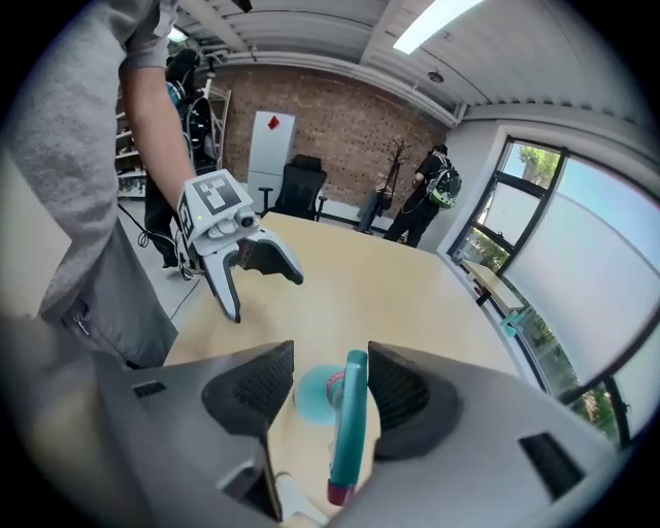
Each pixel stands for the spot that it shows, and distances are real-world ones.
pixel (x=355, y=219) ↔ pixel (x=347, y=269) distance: 2.82 m
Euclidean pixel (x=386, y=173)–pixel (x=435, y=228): 1.34 m
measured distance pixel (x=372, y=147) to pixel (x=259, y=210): 2.23 m
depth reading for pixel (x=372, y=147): 2.29 m
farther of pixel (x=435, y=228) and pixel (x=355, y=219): pixel (x=355, y=219)
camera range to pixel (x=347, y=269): 0.52 m
